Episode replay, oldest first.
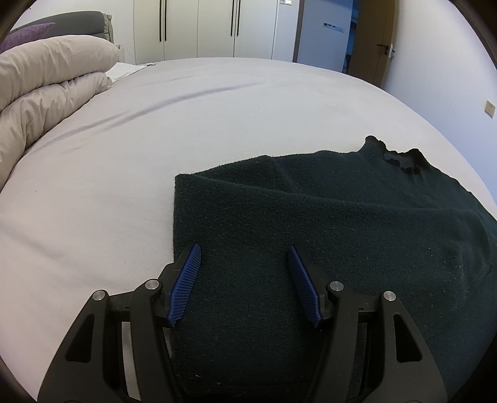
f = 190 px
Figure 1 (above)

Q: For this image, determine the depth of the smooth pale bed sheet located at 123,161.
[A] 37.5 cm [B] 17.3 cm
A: B
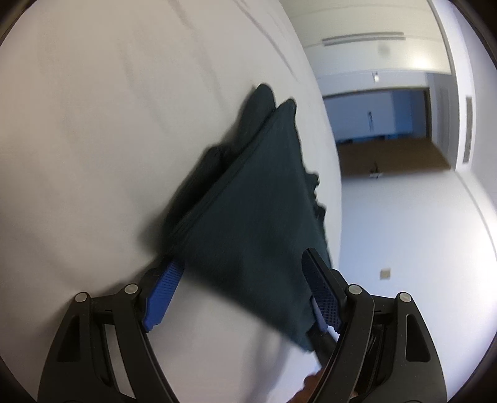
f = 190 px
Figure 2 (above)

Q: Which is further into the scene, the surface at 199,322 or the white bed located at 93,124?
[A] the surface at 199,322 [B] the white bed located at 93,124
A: A
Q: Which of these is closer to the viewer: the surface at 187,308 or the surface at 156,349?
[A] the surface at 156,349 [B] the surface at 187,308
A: A
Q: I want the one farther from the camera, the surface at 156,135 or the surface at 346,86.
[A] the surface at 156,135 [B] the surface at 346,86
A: B
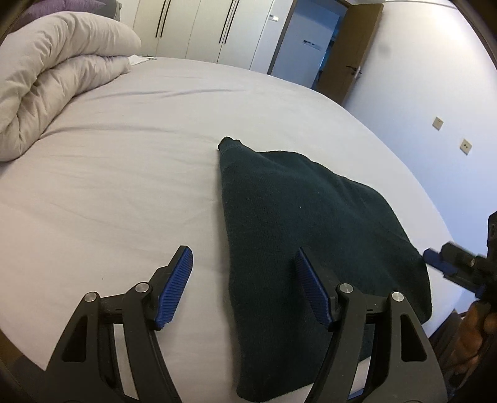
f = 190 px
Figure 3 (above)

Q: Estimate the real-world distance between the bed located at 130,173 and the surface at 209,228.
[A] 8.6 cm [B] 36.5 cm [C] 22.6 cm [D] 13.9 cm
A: D
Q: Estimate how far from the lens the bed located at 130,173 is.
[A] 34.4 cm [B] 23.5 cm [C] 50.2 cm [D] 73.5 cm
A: B
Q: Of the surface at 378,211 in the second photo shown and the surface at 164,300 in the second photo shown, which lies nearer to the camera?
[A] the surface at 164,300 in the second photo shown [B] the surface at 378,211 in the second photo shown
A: A
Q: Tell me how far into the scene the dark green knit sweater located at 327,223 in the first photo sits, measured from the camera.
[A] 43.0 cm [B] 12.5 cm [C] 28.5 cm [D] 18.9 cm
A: B
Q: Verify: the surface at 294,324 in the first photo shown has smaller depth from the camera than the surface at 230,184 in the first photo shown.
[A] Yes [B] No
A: A
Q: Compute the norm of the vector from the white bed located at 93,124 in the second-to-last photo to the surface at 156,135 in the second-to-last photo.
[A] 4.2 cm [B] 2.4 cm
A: A
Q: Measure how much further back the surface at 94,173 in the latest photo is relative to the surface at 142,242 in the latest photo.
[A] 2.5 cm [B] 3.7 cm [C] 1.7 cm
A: B
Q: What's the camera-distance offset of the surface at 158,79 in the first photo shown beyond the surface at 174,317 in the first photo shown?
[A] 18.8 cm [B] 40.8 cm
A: B
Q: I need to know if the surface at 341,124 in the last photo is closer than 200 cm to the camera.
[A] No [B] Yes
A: B
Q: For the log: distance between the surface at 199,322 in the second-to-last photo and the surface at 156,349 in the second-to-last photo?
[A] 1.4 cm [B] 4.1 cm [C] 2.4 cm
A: B
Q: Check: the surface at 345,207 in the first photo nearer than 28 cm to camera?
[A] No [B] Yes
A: B
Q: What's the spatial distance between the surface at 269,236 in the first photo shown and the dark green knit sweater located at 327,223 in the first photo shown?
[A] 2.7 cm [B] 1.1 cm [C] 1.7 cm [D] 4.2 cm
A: D
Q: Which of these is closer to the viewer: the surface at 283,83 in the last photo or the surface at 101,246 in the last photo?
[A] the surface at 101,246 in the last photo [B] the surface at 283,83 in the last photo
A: A
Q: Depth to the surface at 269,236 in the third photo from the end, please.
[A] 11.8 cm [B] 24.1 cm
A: A
